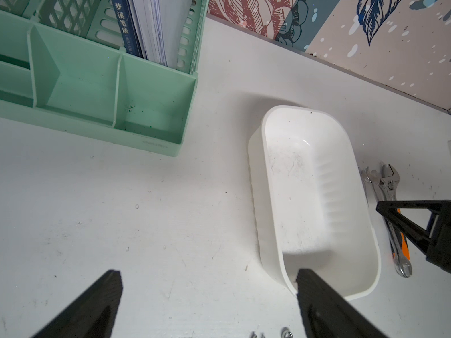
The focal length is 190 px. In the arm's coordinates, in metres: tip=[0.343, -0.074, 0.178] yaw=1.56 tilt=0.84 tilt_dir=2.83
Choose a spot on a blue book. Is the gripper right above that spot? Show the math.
Blue book: pixel (126, 19)
Where the gripper would land: (168, 252)
Offset right in the image ≈ -0.066 m
Offset up in the image ≈ 0.196 m
Image right, in the arm's axes = (cos(yaw), sin(yaw)) = (cos(1.56), sin(1.56)) = (0.011, 1.000)
Image up, in the arm's axes = (-sin(yaw), cos(yaw)) = (-1.000, 0.011)
Move = offset right * image right + offset up * image up = -0.066 * (0.011, 1.000) + 0.196 * (-1.000, 0.011) = (-0.197, -0.064) m
New position = tip + move = (0.343, -0.074) + (-0.197, -0.064) = (0.146, -0.138) m
Length of the move = sqrt((-0.197)^2 + (-0.064)^2) = 0.207 m
Lined up (within 0.02 m)? 0.207 >= 0.02, so no
